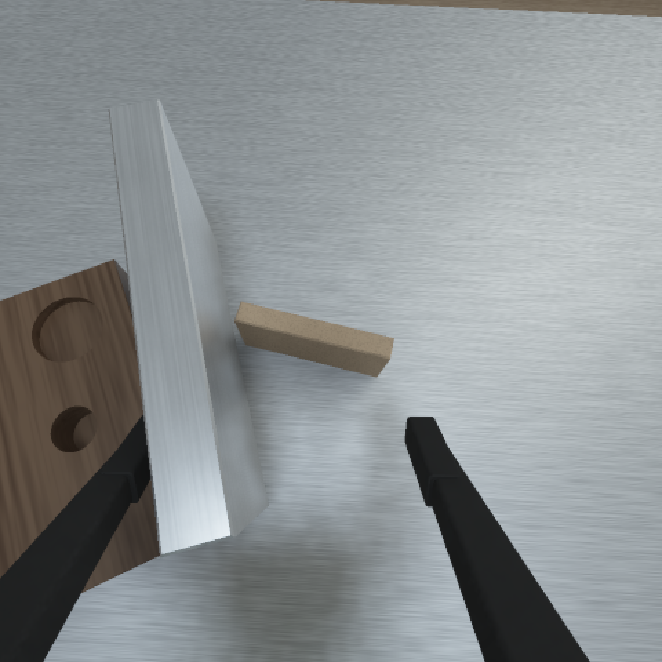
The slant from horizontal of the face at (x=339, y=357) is 90°.
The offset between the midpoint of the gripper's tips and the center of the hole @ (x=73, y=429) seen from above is 9.6 cm.
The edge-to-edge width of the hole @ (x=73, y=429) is 2.0 cm.
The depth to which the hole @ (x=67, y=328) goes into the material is 0.6 cm.
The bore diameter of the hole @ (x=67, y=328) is 3.3 cm.
